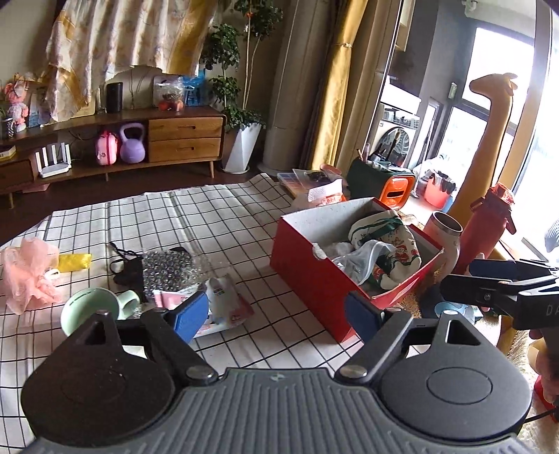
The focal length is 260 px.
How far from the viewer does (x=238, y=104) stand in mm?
1765

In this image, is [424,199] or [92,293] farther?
[424,199]

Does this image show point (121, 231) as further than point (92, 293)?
Yes

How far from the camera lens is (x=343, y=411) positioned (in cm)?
4.5

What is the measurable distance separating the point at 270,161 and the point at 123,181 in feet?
3.73

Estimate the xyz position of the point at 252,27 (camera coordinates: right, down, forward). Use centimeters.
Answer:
(-16.8, -141.3, 138.5)

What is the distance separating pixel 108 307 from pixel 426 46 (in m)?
2.90

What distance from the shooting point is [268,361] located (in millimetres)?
334

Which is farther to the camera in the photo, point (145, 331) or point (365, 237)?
point (365, 237)

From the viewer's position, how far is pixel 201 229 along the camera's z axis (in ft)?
1.80

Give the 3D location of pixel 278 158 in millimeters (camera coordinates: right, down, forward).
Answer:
(12, -580, 2004)

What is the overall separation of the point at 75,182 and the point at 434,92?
3338mm

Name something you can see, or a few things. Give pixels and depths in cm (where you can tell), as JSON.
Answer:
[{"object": "Christmas-print fabric bag", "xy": [391, 241]}, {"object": "open red cardboard box", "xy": [314, 276], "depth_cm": 40.0}, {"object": "checked-cloth tabletop", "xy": [196, 224], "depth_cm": 56.2}]

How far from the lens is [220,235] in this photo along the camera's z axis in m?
0.55

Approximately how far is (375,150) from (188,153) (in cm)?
146.6

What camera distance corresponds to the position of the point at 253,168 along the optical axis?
2103 mm

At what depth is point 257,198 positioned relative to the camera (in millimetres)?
699

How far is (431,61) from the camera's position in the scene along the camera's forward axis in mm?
1792
